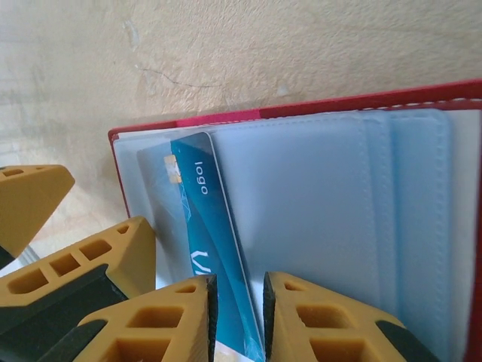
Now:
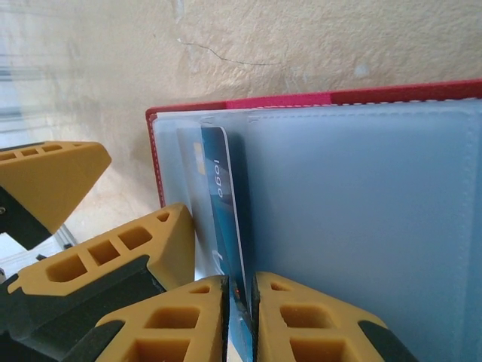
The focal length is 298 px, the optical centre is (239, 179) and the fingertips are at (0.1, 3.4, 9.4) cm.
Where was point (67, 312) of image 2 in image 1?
[28, 319]
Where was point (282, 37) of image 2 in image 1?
[221, 63]
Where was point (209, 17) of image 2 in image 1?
[161, 47]
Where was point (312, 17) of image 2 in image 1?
[242, 47]
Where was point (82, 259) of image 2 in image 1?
[44, 272]
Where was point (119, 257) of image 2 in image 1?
[79, 268]
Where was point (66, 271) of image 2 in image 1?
[28, 284]
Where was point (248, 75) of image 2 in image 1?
[196, 96]
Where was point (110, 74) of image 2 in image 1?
[75, 98]
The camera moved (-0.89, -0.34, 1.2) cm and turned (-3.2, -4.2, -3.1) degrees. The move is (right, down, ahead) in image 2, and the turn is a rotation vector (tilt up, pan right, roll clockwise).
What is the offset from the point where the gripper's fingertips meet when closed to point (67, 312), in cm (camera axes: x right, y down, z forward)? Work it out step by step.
Same point in image 1: (28, 319)
Lens distortion: small
Corrected for the turn = (28, 319) rotated by (3.2, 4.2, 3.1) degrees = (57, 283)
Disparity in y = 283 − 312 = -29 px
Pixels from centre = 283 − 179 = 104 px
Depth = (focal length × move down − pixels from centre × move ahead) / disparity = (298 × (-0.34) − 104 × 1.2) / (-29) = (-101.32 − 124.8) / (-29) = -226.12 / (-29) = 7.8 cm
Right of the camera = (x − centre x) × depth / focal length = (67 − 239) × 7.8 / 298 = -4.5 cm
Down from the camera = (y − centre y) × depth / focal length = (312 − 179) × 7.8 / 298 = 3.5 cm
From the fingertips = (right, down, depth) − fingertips = (-4.5, 3.5, 7.8) − (0.1, 3.4, 9.4) = (-4.6, 0.1, -1.6) cm
Is that point where the fingertips would close? maybe
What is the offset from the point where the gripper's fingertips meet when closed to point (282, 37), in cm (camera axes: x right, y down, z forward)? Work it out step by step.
Same point in image 1: (221, 63)
Lens distortion: small
Corrected for the turn = (221, 63) rotated by (3.2, 4.2, 3.1) degrees = (250, 43)
Disparity in x = 250 − 282 = -32 px
Pixels from centre = 250 − 239 = 11 px
Depth = (focal length × move right − pixels from centre × move ahead) / disparity = (298 × (-0.89) − 11 × 1.2) / (-32) = (-265.22 − 13.2) / (-32) = -278.42 / (-32) = 8.7 cm
Right of the camera = (x − centre x) × depth / focal length = (282 − 239) × 8.7 / 298 = 1.3 cm
Down from the camera = (y − centre y) × depth / focal length = (37 − 179) × 8.7 / 298 = -4.1 cm
From the fingertips = (right, down, depth) − fingertips = (1.3, -4.1, 8.7) − (0.1, 3.4, 9.4) = (1.2, -7.5, -0.7) cm
Is that point where the fingertips would close? no
